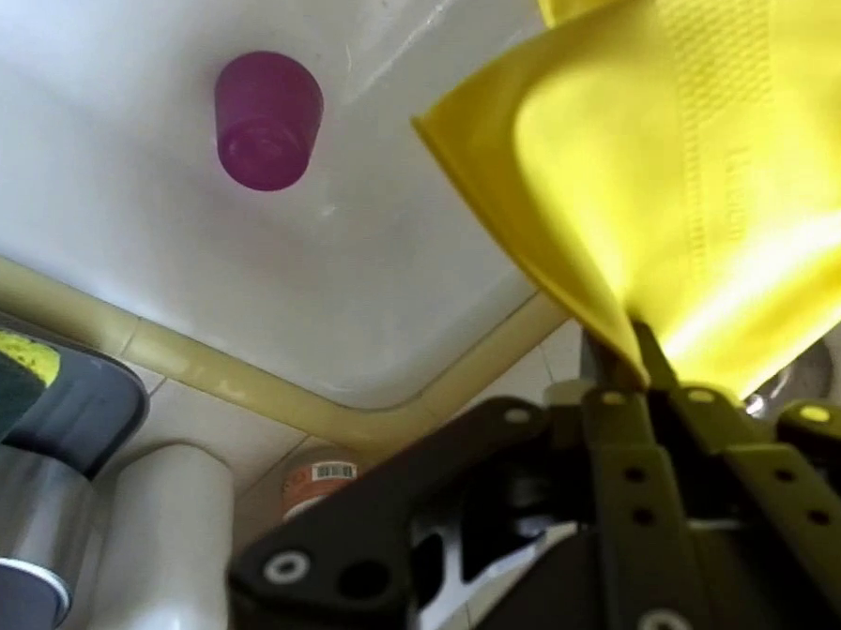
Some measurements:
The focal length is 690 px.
Suppose wrapping paper unrolled sideways across the frame reached the yellow rubber glove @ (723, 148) first and the purple cup second. Which edge, left or right, did it start at?

right

If you guide a person facing the camera toward the purple cup by clock directions, with 12 straight ahead, is it closer to 3 o'clock or 9 o'clock?

3 o'clock

Would the yellow rubber glove need a longer hook than the purple cup to pull it in to the camera?

no

Gust hitting the yellow rubber glove on its outward-facing side: would it move left or right in the photo?

left

